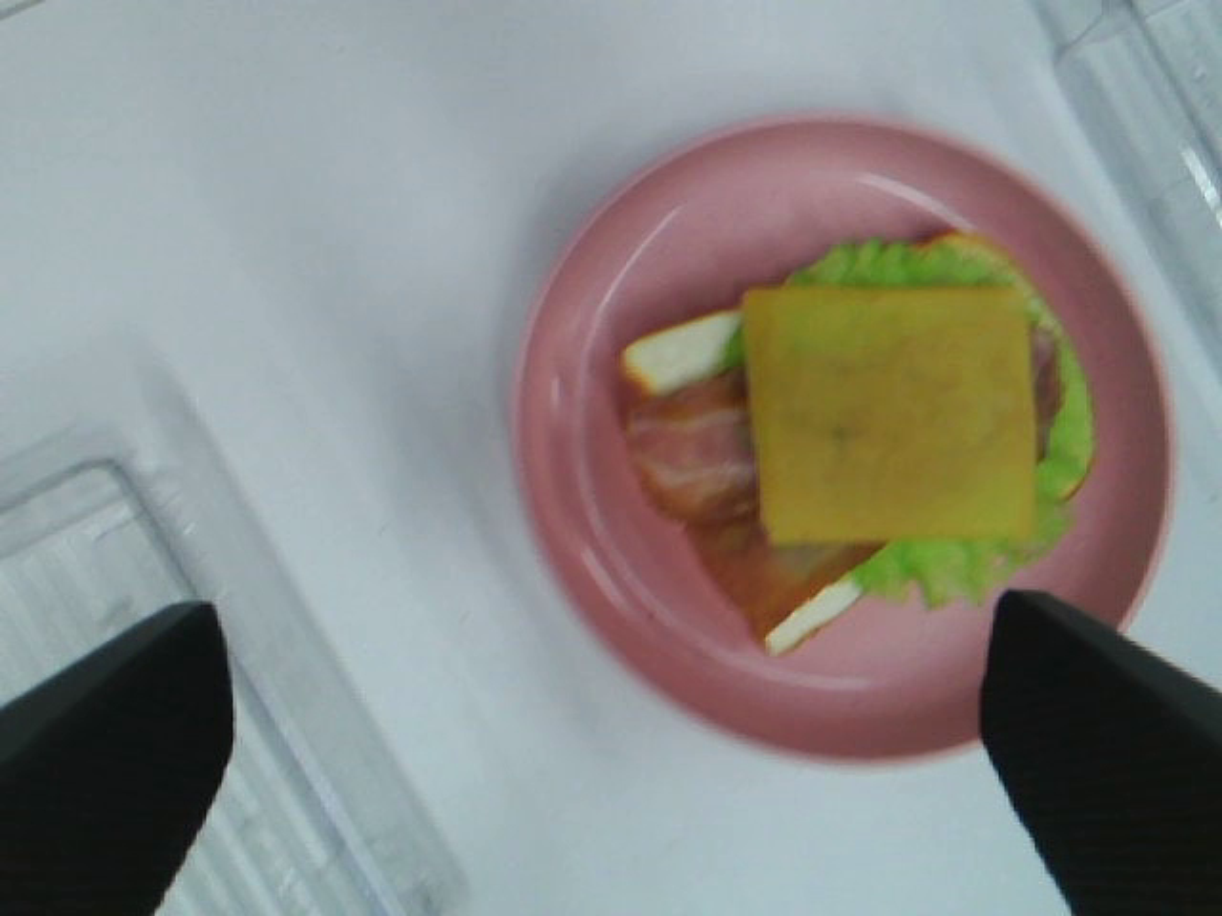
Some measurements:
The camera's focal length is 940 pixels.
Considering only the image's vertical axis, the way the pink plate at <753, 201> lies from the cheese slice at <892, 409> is up.
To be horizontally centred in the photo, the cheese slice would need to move left.
